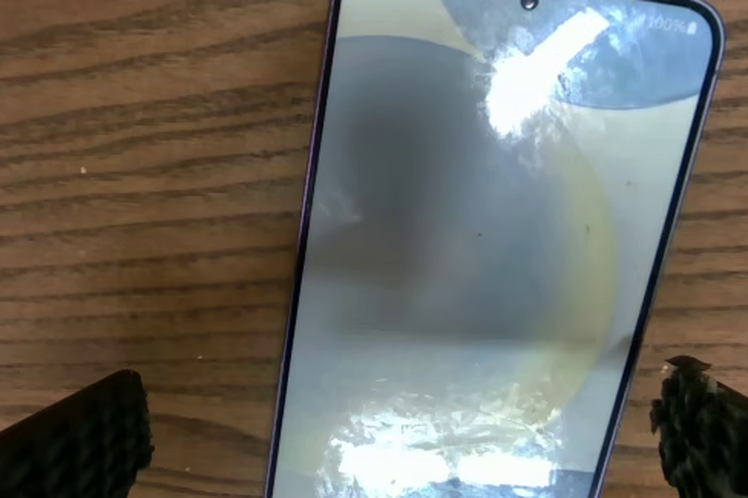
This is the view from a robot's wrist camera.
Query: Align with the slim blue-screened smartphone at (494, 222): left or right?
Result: right
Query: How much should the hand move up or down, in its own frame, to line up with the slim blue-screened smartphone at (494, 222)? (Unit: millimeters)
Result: up by 27
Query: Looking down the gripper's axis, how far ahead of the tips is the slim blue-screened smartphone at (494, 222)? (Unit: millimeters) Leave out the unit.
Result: 21
